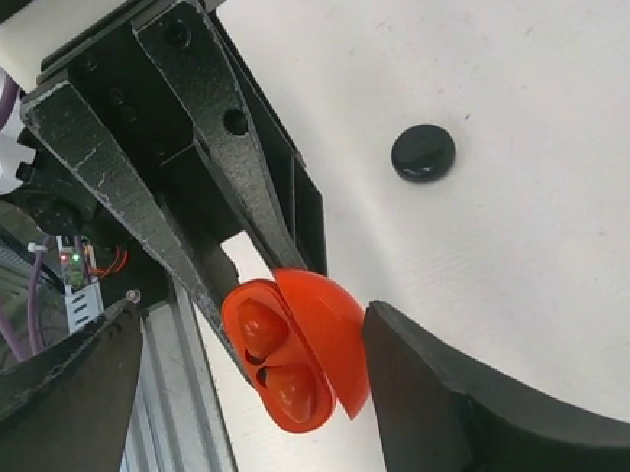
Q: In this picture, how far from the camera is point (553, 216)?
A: 41.9 cm
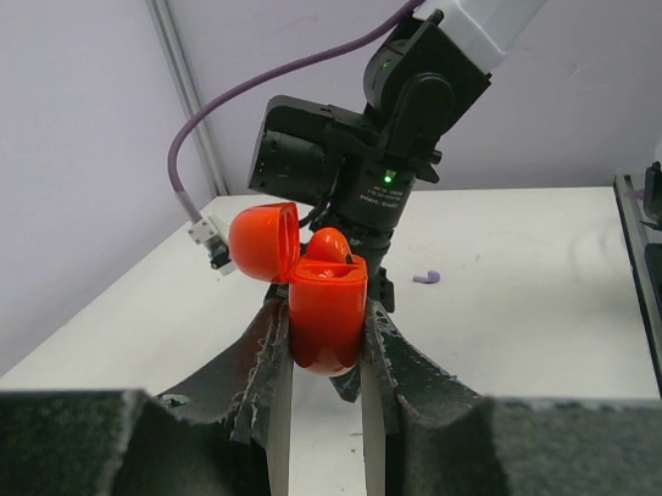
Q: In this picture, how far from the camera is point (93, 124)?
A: 72.5 cm
